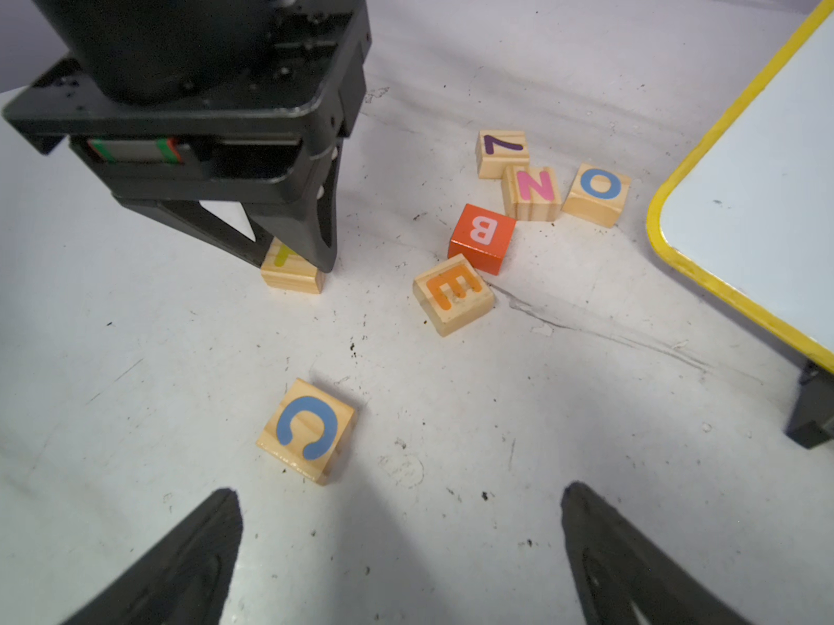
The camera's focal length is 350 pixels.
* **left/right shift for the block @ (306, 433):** Left: 4 centimetres
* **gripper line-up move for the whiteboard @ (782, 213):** Right: 17 centimetres / up: 5 centimetres
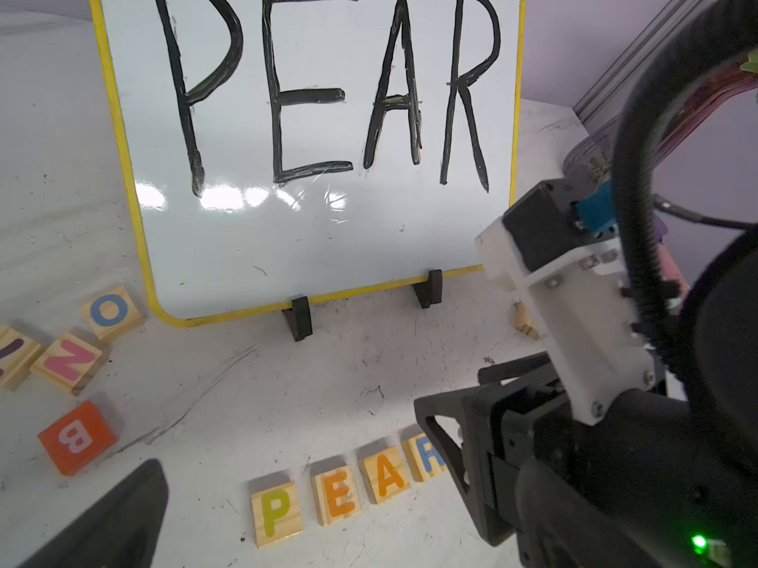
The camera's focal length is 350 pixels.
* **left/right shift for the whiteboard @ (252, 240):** Left: 7 centimetres
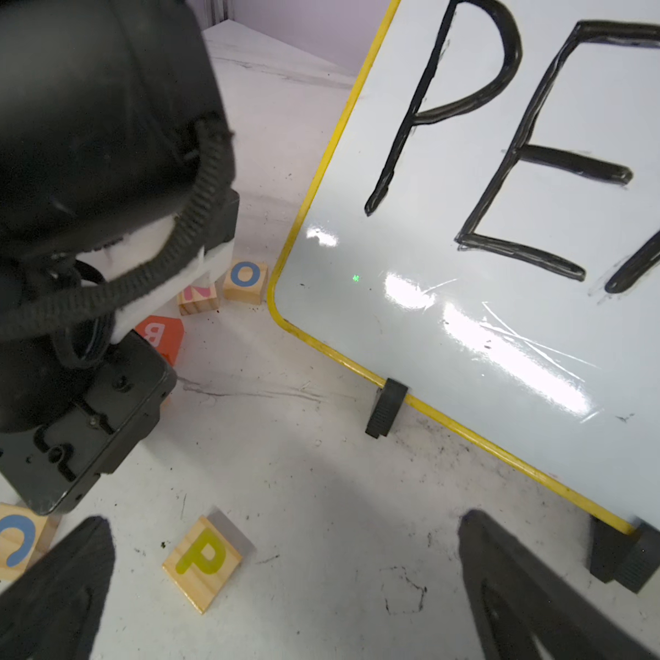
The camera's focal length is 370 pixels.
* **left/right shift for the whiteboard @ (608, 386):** Right: 17 centimetres
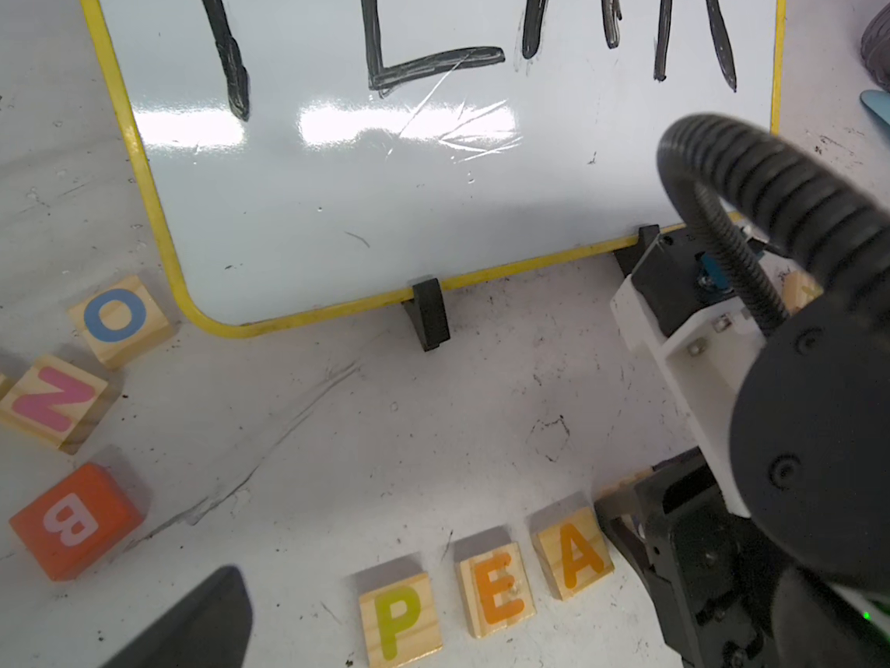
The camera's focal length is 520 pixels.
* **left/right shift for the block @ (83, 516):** Left: 17 centimetres
